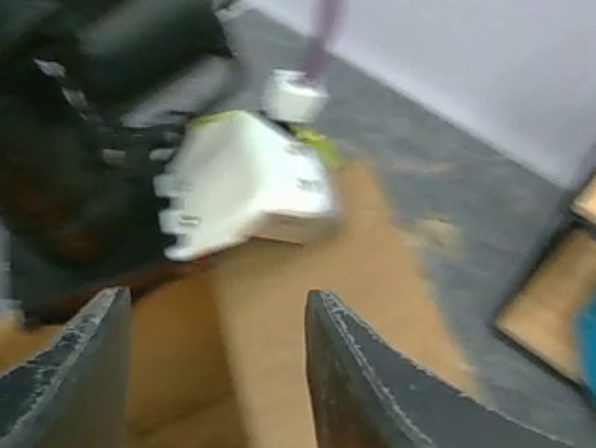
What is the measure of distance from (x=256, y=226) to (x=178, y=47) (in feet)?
0.30

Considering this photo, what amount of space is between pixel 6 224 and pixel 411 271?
171 millimetres

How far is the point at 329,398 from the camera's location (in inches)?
4.39

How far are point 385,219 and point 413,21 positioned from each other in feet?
1.80

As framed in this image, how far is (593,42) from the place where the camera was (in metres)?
0.71

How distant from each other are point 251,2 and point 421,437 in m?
0.95

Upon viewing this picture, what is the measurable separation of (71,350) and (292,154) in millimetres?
226

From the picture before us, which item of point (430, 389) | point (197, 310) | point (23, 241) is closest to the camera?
point (430, 389)

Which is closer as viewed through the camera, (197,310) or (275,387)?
(275,387)

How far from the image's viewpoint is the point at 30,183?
265mm

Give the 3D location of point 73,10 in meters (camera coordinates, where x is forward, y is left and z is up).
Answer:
(0.233, 0.074, 0.071)

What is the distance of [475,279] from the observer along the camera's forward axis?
69.7cm

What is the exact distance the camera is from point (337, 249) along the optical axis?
0.33 m

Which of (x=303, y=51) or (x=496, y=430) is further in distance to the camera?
(x=303, y=51)

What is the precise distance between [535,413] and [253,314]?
374 millimetres

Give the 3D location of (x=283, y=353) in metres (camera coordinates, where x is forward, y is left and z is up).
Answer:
(0.313, 0.007, -0.055)

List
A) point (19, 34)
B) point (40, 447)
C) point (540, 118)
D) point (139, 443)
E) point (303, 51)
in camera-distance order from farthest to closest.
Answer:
point (303, 51), point (540, 118), point (139, 443), point (19, 34), point (40, 447)

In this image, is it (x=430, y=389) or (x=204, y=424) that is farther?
(x=204, y=424)

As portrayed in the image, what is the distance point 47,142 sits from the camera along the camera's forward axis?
0.26 meters

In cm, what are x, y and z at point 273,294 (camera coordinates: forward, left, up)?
(32.8, 1.1, -3.1)

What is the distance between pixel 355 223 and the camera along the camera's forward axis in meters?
0.34

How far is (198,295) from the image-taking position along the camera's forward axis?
0.41 m

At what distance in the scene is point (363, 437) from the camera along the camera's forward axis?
0.280 feet
